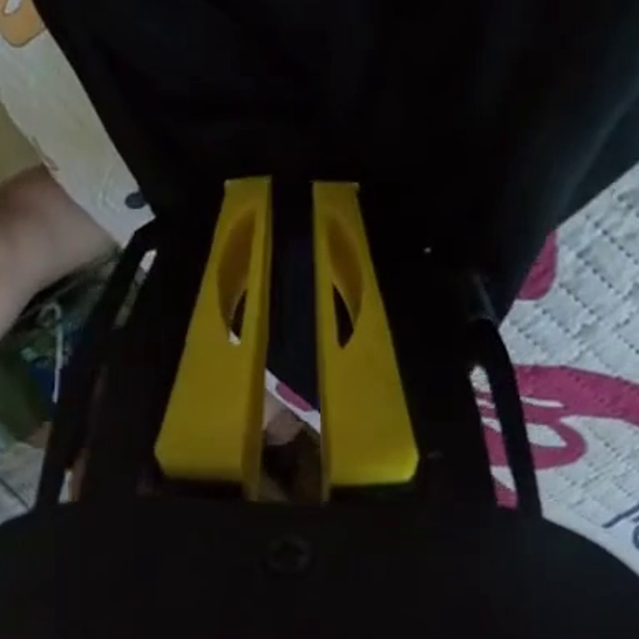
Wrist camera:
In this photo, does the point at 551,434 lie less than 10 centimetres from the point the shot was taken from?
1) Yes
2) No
2
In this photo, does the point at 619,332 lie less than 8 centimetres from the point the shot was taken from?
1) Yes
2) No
2
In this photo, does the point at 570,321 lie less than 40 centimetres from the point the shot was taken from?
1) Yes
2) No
1
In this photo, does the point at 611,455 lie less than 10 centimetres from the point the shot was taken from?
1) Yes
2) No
2
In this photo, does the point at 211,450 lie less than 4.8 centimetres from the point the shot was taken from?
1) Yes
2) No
2
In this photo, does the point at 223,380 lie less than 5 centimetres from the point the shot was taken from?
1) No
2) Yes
1
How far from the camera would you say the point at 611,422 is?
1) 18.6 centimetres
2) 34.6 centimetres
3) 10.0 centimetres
1
